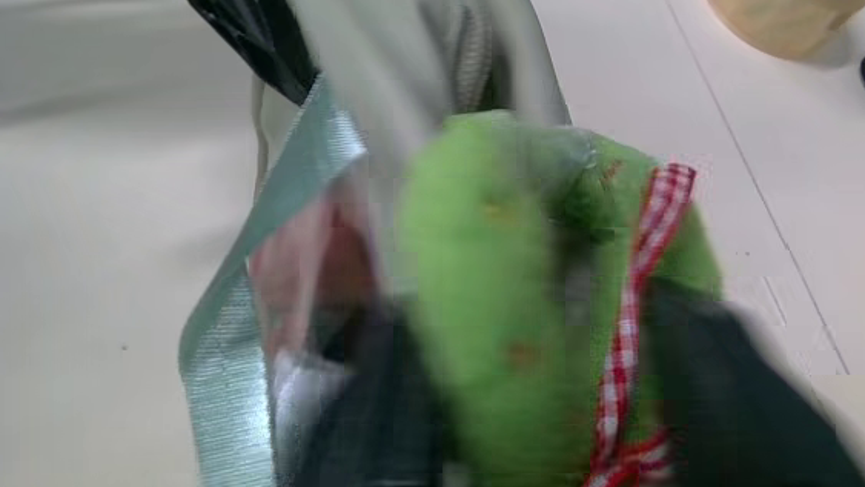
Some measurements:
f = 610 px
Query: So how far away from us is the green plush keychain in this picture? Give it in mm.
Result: In camera coordinates, the green plush keychain has a depth of 80 mm.
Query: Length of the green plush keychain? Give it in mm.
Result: The longest measurement of the green plush keychain is around 49 mm.
